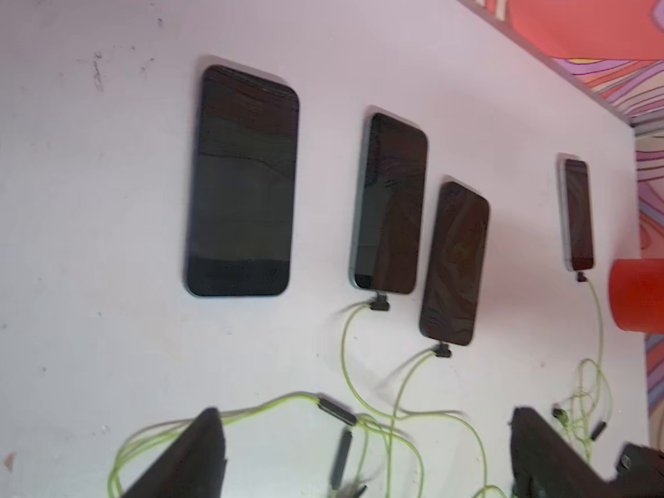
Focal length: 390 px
**Question:** How much farther forward along the gripper's axis is the black phone at [451, 300] than the fingertips in millimetres? A rough figure will do.
**Answer:** 241

**Question:** Please say whether the black phone at [451, 300] lies to the right of the robot's hand.
**Answer:** yep

